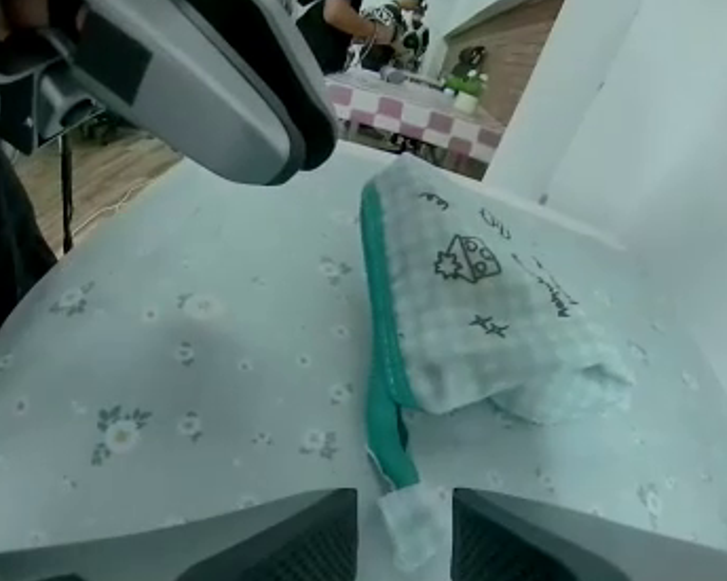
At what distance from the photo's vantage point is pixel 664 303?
13.56 inches

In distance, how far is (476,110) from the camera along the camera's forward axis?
129.0 cm

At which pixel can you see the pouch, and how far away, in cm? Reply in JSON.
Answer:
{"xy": [497, 303], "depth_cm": 13.7}

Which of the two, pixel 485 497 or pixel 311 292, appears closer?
pixel 485 497

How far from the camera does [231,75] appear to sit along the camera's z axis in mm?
78

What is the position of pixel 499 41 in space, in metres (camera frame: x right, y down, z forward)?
(0.828, -1.654, 1.726)

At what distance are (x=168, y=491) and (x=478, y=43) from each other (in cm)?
323.9

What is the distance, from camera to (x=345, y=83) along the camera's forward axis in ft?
3.56

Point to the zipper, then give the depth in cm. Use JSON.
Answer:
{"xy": [385, 355], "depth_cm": 14.6}

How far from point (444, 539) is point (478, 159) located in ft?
4.03

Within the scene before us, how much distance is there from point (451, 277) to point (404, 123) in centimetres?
112.2

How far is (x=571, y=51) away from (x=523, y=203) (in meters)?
0.44

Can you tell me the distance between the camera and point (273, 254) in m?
0.23

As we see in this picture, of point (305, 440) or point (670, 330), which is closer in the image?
point (305, 440)

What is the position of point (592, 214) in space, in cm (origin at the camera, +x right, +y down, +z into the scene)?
(44.0, -16.1, 53.1)

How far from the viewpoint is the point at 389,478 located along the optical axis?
0.12 metres

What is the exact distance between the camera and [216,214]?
25.1 cm

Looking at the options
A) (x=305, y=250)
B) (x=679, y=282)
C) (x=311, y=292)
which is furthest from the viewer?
(x=679, y=282)

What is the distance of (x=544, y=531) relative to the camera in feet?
0.20
